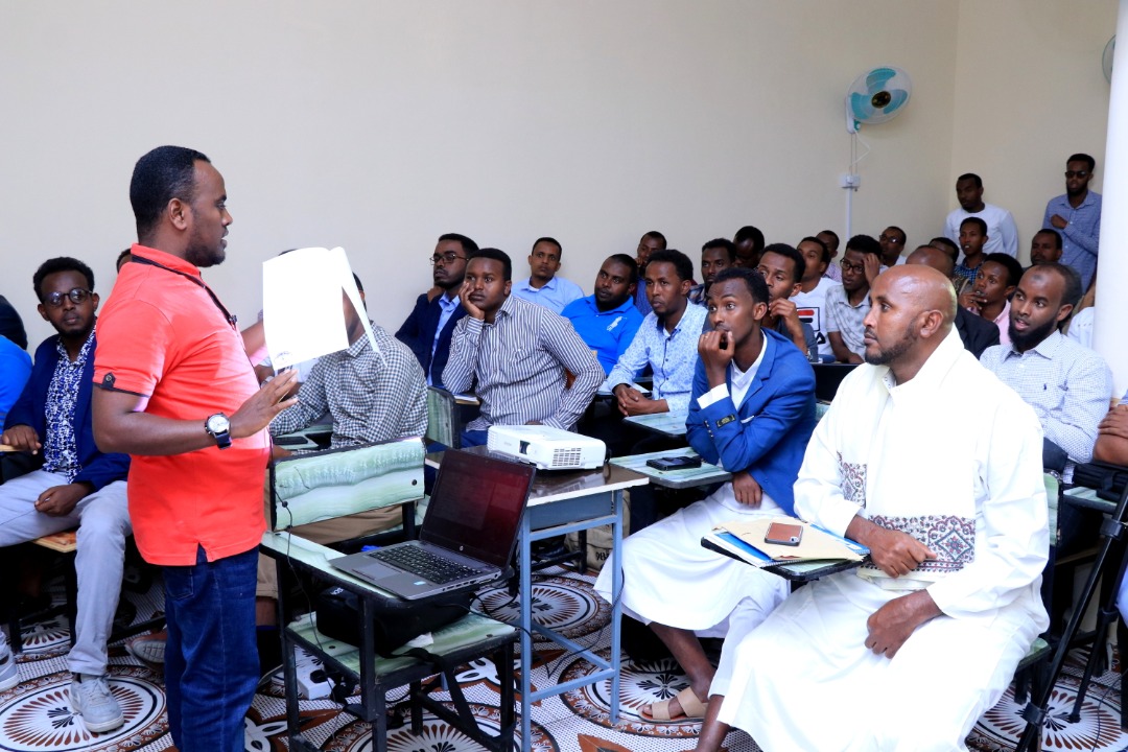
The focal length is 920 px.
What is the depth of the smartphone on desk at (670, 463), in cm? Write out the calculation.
Opposite edges: (646, 464), (702, 462)
True size ~ 19.2 cm
Size in pixels = sqrt((702 - 646)**2 + (464 - 462)**2) = 56 px
Distance = focal length * true size / size in pixels = 920 * 19.2 / 56 = 315.4 cm
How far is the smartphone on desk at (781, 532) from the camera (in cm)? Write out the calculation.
Opposite edges: (766, 533), (801, 536)
True size ~ 8.8 cm
Size in pixels = sqrt((801 - 766)**2 + (536 - 533)**2) = 35 px
Distance = focal length * true size / size in pixels = 920 * 8.8 / 35 = 231.3 cm
